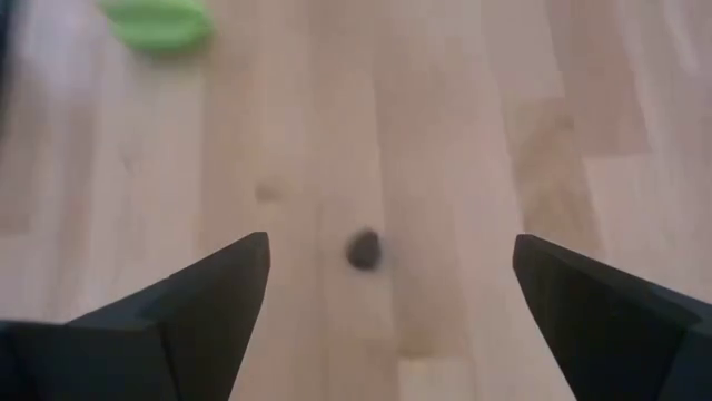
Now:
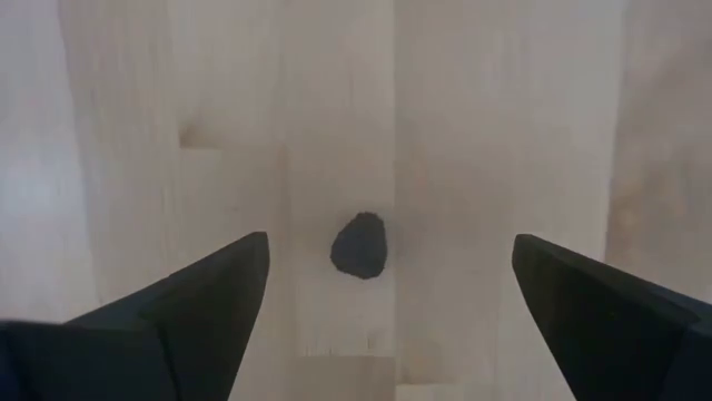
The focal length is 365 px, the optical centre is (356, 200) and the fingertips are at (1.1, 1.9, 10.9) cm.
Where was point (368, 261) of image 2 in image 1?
[369, 261]
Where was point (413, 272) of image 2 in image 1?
[403, 270]
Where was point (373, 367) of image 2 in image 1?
[379, 344]
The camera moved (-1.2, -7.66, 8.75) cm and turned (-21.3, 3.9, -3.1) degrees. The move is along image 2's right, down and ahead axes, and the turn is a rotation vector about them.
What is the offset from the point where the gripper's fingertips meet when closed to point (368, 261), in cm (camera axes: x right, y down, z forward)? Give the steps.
In image 1: (369, 261)
Lens distortion: small
Without the rotation = (369, 261) rotated by (21.3, -3.9, 3.1) degrees = (344, 124)
Shift in y = 124 − 261 = -137 px
Pixels from centre = 124 − 200 = -76 px
Depth = (focal length × move down − pixels from centre × move ahead) / shift = (365 × (-7.66) − (-76) × 8.75) / (-137) = (-2795.9 − (-665)) / (-137) = -2130.9 / (-137) = 15.6 cm
Right of the camera = (x − centre x) × depth / focal length = (368 − 356) × 15.6 / 365 = 0.5 cm
Down from the camera = (y − centre y) × depth / focal length = (261 − 200) × 15.6 / 365 = 2.6 cm
From the fingertips = (right, down, depth) − fingertips = (0.5, 2.6, 15.6) − (1.1, 1.9, 10.9) = (-0.6, 0.7, 4.7) cm
Between the fingers? no
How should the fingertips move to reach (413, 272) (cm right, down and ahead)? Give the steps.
In image 1: (403, 270)
Lens distortion: small
Without the rotation = (403, 270) rotated by (21.3, -3.9, 3.1) degrees = (377, 134)
Shift in y = 134 − 272 = -138 px
Pixels from centre = 134 − 200 = -66 px
Depth = (focal length × move down − pixels from centre × move ahead) / shift = (365 × (-7.66) − (-66) × 8.75) / (-138) = (-2795.9 − (-577.5)) / (-138) = -2218.4 / (-138) = 16.1 cm
Right of the camera = (x − centre x) × depth / focal length = (413 − 356) × 16.1 / 365 = 2.5 cm
Down from the camera = (y − centre y) × depth / focal length = (272 − 200) × 16.1 / 365 = 3.2 cm
From the fingertips = (right, down, depth) − fingertips = (2.5, 3.2, 16.1) − (1.1, 1.9, 10.9) = (1.4, 1.3, 5.2) cm
Between the fingers? no
